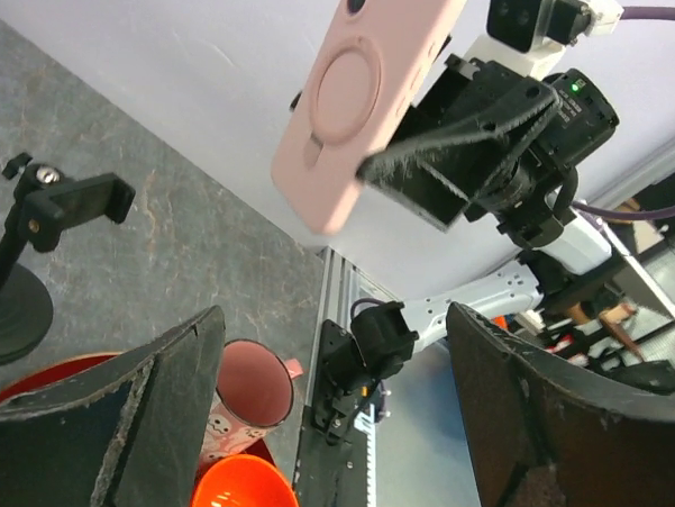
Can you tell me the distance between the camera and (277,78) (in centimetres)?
71.2

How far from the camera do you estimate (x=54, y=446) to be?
0.061 meters

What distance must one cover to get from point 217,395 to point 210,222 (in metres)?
0.385

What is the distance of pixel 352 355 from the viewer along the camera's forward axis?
0.610 m

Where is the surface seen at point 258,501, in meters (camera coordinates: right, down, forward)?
(-0.074, 0.234, 0.409)

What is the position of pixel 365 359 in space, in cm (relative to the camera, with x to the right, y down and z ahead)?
(3.7, 13.8, 57.5)

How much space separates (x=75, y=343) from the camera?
42.6 cm

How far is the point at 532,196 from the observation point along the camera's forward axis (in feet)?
1.232

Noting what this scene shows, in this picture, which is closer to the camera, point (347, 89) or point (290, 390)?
point (347, 89)

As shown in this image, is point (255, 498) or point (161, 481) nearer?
point (161, 481)

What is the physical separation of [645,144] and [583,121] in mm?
555

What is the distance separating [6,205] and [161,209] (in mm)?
191

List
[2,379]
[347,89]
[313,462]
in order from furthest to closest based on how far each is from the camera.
[313,462] → [2,379] → [347,89]

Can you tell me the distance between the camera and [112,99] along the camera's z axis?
71.8 centimetres

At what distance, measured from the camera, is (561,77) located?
0.333m

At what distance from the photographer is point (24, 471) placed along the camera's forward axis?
56 mm

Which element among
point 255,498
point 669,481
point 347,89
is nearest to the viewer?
point 669,481

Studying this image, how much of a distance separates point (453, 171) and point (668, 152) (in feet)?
2.291

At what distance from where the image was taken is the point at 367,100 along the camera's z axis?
8.65 inches

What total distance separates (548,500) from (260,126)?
74.8 centimetres

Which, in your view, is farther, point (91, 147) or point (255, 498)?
point (91, 147)

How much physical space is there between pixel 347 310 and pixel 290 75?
41.0cm

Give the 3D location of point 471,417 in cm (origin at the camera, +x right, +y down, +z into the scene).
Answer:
(3.7, 4.5, 12.0)
